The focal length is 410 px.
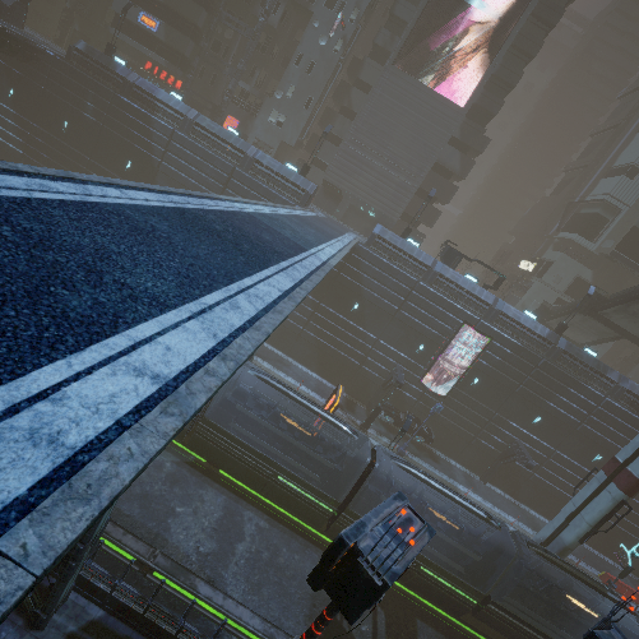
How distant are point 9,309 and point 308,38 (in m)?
48.4

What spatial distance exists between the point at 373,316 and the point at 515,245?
42.6 m

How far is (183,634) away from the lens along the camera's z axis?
12588 mm

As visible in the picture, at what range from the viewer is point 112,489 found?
250 cm

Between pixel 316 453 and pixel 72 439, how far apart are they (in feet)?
61.0

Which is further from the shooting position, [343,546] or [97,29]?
[97,29]

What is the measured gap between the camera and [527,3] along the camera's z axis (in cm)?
5300

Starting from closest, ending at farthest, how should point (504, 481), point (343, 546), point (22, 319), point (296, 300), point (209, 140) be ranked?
point (22, 319)
point (343, 546)
point (296, 300)
point (209, 140)
point (504, 481)

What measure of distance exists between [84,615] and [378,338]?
27.9m

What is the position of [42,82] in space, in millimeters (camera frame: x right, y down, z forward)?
(-23863, -20411, 34418)

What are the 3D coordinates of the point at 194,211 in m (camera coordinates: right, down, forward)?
(-3.28, -2.83, 10.57)

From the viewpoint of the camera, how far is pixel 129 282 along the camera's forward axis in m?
5.08

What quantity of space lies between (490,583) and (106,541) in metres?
17.6

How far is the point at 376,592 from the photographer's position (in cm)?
721

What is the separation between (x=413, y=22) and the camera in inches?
1554

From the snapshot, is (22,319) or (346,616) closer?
(22,319)

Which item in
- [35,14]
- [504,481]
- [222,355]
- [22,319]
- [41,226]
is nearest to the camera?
[22,319]

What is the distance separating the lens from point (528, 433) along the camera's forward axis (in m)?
35.9

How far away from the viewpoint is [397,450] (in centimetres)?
3276

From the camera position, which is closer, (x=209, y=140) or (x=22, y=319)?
(x=22, y=319)

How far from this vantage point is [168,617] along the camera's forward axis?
40.4ft

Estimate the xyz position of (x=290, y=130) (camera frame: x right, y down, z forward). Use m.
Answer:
(-3.27, -20.59, 44.61)

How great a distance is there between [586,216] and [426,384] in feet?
109
